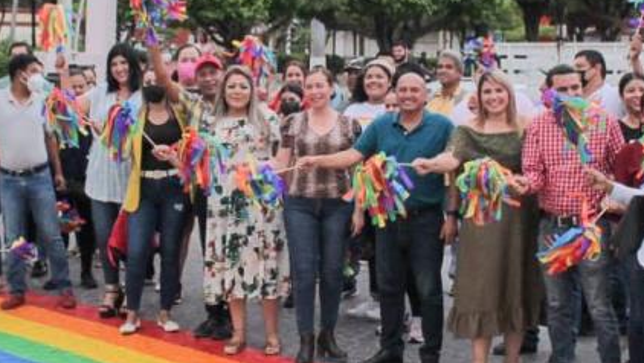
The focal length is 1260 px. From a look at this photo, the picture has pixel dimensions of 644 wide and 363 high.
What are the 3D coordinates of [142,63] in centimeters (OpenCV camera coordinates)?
(-120, -79, 848)

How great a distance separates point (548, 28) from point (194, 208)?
43712 millimetres

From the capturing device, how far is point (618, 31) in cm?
5228

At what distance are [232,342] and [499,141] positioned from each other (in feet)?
6.97

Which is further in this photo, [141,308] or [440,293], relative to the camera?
[141,308]

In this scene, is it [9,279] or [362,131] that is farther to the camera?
[9,279]

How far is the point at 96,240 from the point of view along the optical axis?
886 centimetres

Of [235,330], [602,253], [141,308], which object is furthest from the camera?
[141,308]

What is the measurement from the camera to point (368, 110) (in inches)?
342

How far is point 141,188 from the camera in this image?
310 inches

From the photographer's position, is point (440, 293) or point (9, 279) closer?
point (440, 293)

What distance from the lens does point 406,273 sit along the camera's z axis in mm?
7369

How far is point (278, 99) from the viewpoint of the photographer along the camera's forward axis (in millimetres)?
9600

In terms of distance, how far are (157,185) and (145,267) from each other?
600 millimetres

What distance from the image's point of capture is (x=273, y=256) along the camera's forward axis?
742 cm

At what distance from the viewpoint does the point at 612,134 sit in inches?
255

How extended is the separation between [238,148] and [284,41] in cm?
3212

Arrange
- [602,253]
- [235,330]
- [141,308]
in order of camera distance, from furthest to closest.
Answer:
1. [141,308]
2. [235,330]
3. [602,253]

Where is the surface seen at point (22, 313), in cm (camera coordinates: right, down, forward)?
(-205, 90, 870)

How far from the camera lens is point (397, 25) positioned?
119ft

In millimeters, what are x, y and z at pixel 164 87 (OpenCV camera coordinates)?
(-969, -577, 7786)

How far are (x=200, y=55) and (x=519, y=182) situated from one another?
10.6 ft

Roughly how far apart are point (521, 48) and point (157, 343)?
16405mm
